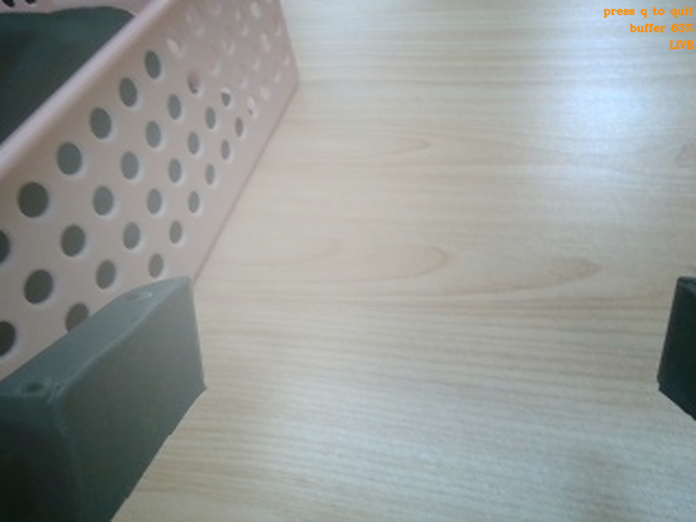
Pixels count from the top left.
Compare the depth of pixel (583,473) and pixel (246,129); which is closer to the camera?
Going with pixel (583,473).
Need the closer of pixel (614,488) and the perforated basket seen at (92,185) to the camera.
I'd say pixel (614,488).
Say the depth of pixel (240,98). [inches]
It's roughly 8.0 inches from the lens.
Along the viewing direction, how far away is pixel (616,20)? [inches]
Estimated at 9.4 inches.
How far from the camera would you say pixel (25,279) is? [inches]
Pixel (25,279) sits about 4.7 inches away.
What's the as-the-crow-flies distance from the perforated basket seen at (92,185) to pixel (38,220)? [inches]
Looks like 0.8 inches.
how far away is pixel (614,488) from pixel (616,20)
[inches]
Approximately 9.3 inches.
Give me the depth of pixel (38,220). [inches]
Maybe 4.8 inches.
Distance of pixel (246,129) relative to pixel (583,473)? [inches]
Best guess: 7.1 inches.
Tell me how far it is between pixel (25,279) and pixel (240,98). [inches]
Best guess: 4.6 inches.
